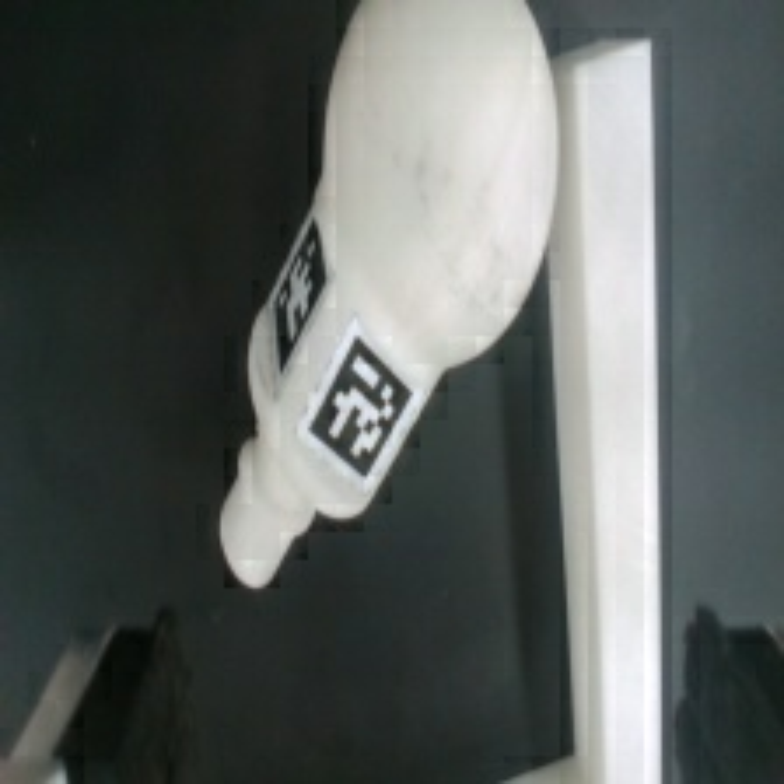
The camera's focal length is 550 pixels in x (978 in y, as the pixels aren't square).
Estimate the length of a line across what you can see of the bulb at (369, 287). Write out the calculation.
True size ≈ 5.7 cm
Edge pixels: (289, 263), (503, 329)
Size in pixels = √((503 - 289)² + (329 - 263)²) = 224 px
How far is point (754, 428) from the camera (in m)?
0.21
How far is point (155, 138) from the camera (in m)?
0.17
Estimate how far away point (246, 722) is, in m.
0.21
